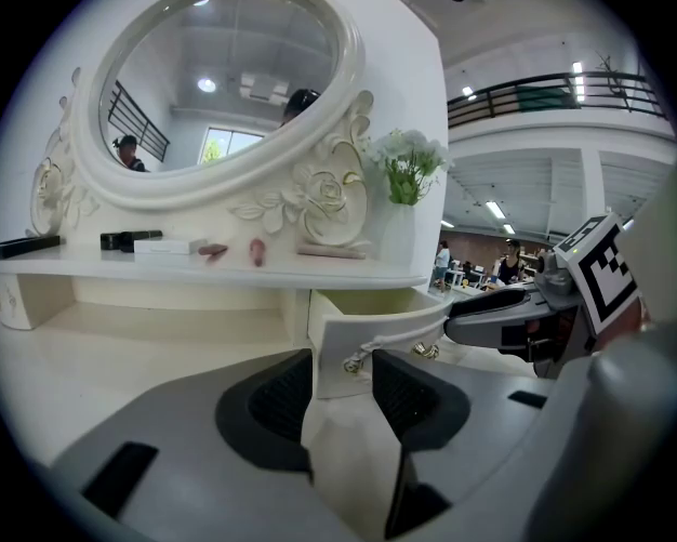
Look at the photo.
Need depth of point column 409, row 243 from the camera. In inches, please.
The camera is 11.7 in from point column 409, row 243.
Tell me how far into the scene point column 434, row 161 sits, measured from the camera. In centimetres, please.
The camera is 24.4 cm from point column 434, row 161.
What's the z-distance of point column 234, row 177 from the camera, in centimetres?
Around 16.8 cm.
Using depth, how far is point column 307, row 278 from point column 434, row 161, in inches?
Approximately 12.4 in.
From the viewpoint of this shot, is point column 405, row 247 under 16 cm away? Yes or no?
no
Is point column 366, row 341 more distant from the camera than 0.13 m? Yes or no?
no
